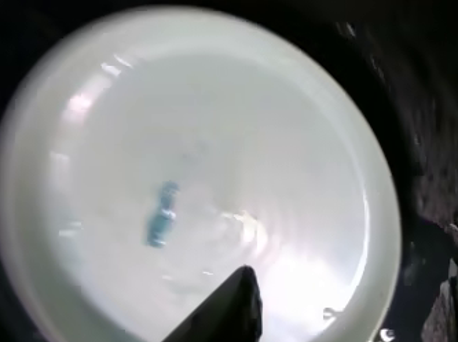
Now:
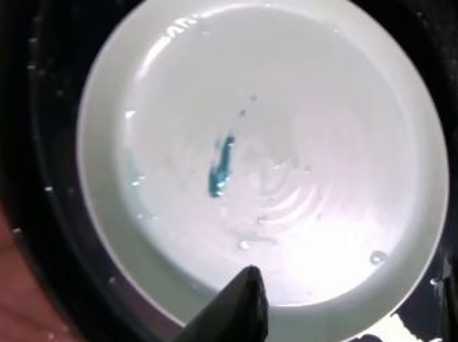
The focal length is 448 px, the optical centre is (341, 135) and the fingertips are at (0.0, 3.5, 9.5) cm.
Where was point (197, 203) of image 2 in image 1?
[135, 254]
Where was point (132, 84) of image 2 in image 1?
[62, 124]
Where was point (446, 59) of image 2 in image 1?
[400, 110]
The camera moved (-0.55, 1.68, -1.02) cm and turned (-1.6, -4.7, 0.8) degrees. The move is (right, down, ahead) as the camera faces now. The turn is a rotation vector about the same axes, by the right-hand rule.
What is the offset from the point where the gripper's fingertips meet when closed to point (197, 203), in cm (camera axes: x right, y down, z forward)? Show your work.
Match in image 1: (135, 254)
Lens distortion: small
With the camera's turn undone = (135, 254) rotated by (1.6, 4.7, -0.8) degrees = (181, 240)
Parallax in y = 240 − 203 = 37 px
Pixels from centre = 240 − 135 = 105 px
Depth = (focal length × move down − pixels from centre × move ahead) / parallax = (448 × 1.68 − 105 × (-1.02)) / 37 = (752.64 − (-107.1)) / 37 = 859.74 / 37 = 23.2 cm
Right of the camera = (x − centre x) × depth / focal length = (197 − 341) × 23.2 / 448 = -7.5 cm
Down from the camera = (y − centre y) × depth / focal length = (203 − 135) × 23.2 / 448 = 3.5 cm
From the fingertips = (right, down, depth) − fingertips = (-7.5, 3.5, 23.2) − (0.0, 3.5, 9.5) = (-7.5, 0.0, 13.7) cm
If I closed now, would that point be between the fingertips? no
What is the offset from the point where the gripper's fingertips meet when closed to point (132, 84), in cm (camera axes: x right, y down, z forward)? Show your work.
Match in image 1: (62, 124)
Lens distortion: small
With the camera's turn undone = (62, 124) rotated by (1.6, 4.7, -0.8) degrees = (110, 116)
Parallax in y = 116 − 84 = 32 px
Pixels from centre = 116 − 135 = -19 px
Depth = (focal length × move down − pixels from centre × move ahead) / parallax = (448 × 1.68 − (-19) × (-1.02)) / 32 = (752.64 − 19.38) / 32 = 733.26 / 32 = 22.9 cm
Right of the camera = (x − centre x) × depth / focal length = (132 − 341) × 22.9 / 448 = -10.7 cm
Down from the camera = (y − centre y) × depth / focal length = (84 − 135) × 22.9 / 448 = -2.6 cm
From the fingertips = (right, down, depth) − fingertips = (-10.7, -2.6, 22.9) − (0.0, 3.5, 9.5) = (-10.7, -6.1, 13.4) cm
If I closed now, would that point be between the fingertips? no
